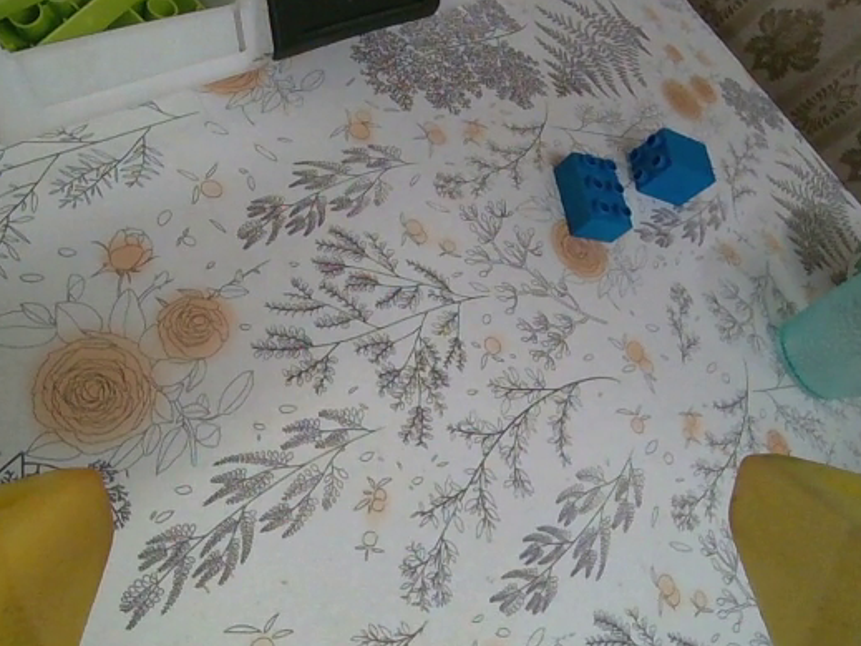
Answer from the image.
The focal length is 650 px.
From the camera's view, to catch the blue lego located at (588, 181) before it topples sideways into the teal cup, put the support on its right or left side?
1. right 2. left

1

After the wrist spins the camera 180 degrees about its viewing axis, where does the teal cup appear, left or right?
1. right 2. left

2

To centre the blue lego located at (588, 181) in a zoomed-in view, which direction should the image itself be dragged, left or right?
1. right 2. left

2

